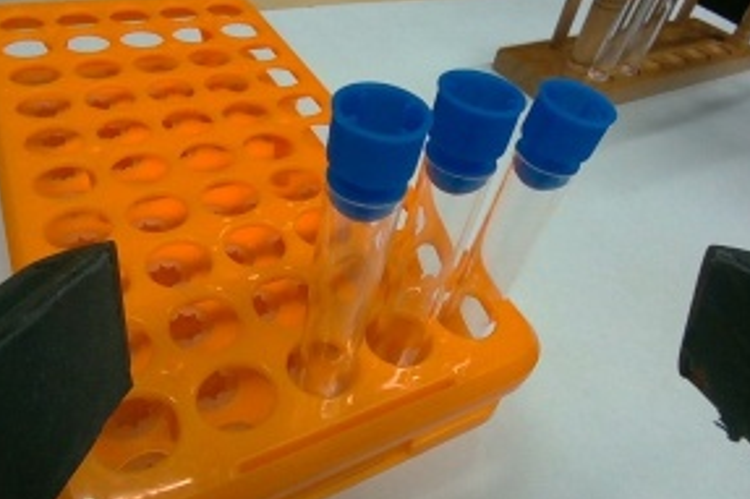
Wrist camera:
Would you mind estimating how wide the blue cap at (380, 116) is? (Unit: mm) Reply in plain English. The physical width of the blue cap at (380, 116) comes out to 14 millimetres.
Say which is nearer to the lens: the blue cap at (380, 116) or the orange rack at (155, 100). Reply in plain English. Between the blue cap at (380, 116) and the orange rack at (155, 100), the one that comes first in depth is the blue cap.
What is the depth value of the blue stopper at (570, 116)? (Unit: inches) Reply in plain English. The camera sees the blue stopper at (570, 116) at a depth of 4.4 inches.
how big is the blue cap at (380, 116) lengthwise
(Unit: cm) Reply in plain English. Physically, the blue cap at (380, 116) is about 2.3 centimetres in length.
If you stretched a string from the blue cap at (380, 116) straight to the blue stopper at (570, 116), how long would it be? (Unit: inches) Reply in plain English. The segment joining the blue cap at (380, 116) and the blue stopper at (570, 116) has a length of 1.7 inches.
